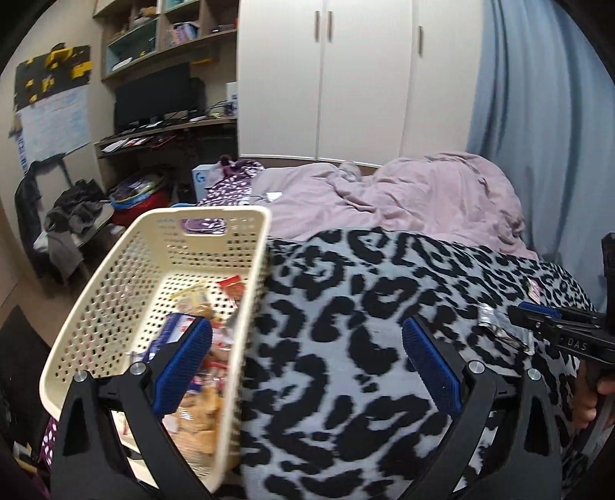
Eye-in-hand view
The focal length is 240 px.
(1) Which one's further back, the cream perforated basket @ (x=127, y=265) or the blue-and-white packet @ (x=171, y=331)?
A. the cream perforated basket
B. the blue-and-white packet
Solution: A
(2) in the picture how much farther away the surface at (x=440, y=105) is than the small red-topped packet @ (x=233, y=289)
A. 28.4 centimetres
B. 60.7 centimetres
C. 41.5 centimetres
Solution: B
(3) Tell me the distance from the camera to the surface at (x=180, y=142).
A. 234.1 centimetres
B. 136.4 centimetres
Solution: B
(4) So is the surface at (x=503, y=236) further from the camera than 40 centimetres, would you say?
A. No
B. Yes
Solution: B
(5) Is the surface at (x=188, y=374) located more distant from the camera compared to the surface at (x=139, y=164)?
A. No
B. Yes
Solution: A
